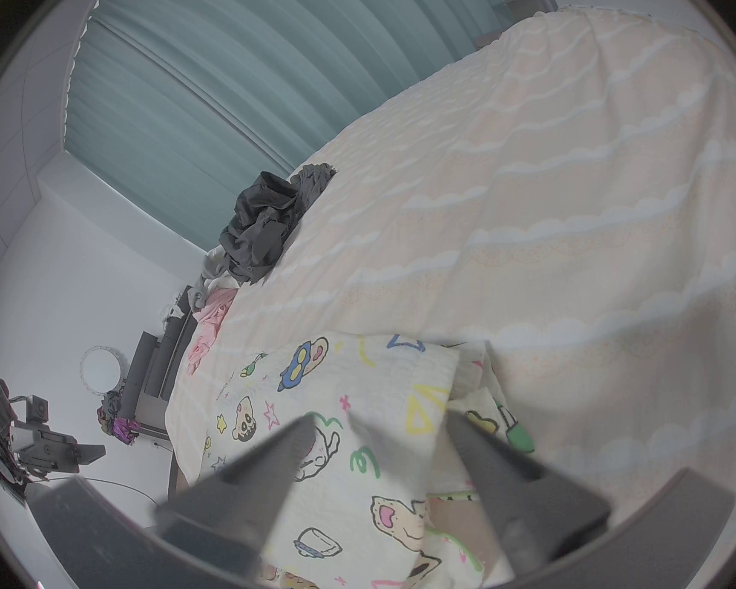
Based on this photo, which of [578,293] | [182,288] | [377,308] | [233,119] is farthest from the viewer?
[182,288]

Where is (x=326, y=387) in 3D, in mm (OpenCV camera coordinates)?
(-23, 51, 115)

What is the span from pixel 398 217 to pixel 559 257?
0.567 feet

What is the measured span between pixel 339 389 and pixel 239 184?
1998 mm

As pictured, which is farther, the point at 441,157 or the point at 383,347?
the point at 441,157

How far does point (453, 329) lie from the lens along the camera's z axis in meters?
0.142

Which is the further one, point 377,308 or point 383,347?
point 377,308

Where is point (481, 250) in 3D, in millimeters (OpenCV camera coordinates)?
(86, -34, 154)

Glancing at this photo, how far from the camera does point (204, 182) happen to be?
1493mm

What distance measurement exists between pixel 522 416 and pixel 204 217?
2557mm

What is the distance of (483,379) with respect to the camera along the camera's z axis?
0.355 ft

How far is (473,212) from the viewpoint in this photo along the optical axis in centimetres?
17.8

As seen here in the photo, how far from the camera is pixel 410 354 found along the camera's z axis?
10.0 centimetres

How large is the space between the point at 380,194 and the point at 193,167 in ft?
6.541

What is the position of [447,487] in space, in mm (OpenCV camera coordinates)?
(33, 81, 70)

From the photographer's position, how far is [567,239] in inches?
4.48

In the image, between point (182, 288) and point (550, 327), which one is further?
point (182, 288)

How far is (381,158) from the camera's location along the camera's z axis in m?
0.400

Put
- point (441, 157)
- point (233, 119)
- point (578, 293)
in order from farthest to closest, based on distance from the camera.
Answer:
point (233, 119), point (441, 157), point (578, 293)

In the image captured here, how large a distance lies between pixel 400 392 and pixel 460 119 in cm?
41.0

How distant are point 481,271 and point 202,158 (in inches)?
81.87

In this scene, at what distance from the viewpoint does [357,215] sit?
323 mm

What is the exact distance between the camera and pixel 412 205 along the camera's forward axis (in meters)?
0.242
